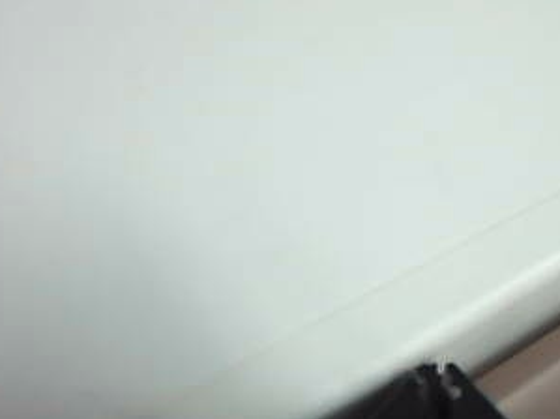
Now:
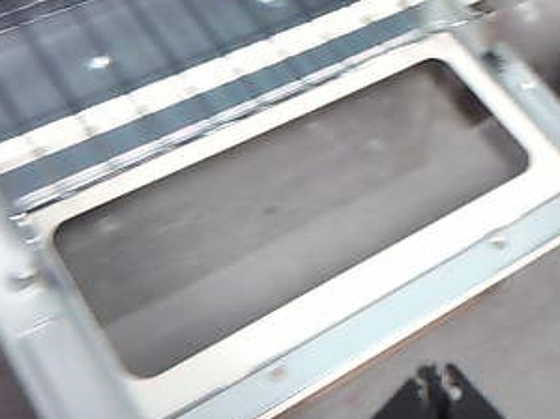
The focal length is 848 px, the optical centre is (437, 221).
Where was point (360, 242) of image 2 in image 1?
out of view
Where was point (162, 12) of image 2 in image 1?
out of view
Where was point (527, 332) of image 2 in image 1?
out of view
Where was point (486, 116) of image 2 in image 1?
out of view
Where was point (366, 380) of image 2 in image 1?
out of view
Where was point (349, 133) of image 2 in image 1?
out of view
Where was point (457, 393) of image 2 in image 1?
on the gripper
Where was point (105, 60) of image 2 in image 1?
out of view
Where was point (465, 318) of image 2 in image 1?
out of view
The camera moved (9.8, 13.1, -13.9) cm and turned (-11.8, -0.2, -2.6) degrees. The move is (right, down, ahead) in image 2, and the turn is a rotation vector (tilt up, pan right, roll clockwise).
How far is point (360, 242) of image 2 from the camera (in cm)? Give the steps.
Same point in image 1: out of view, so can't triangulate
Depth ≈ 44.3 cm
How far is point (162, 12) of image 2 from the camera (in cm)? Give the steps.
Same point in image 1: out of view, so can't triangulate
Depth ≈ 46.5 cm
